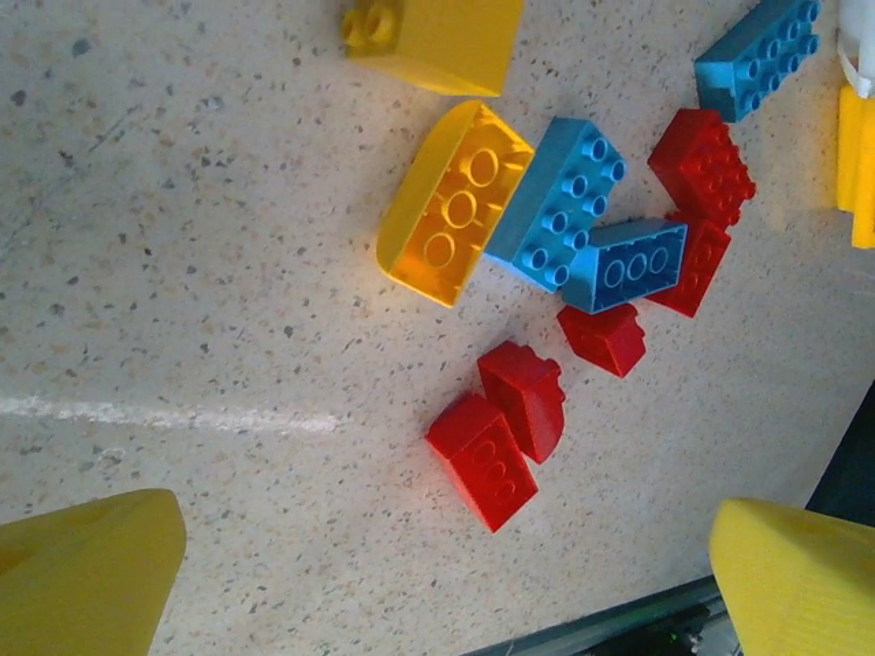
The gripper-frame move from the fingertips to the yellow brick seen at (451, 202) is 0 cm to the right, 3 cm up and 11 cm forward.
